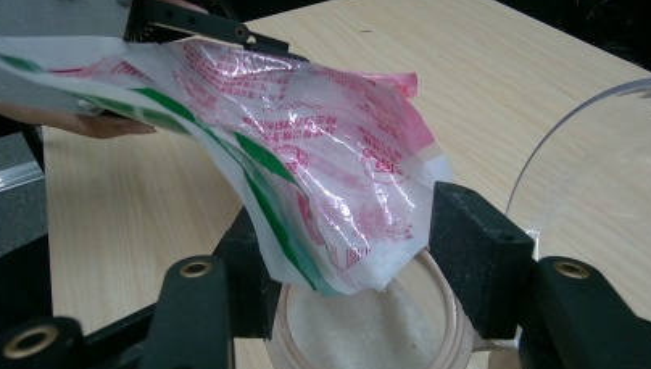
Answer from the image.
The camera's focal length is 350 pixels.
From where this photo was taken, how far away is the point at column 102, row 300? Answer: approximately 230 mm
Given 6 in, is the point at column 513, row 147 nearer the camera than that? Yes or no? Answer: no
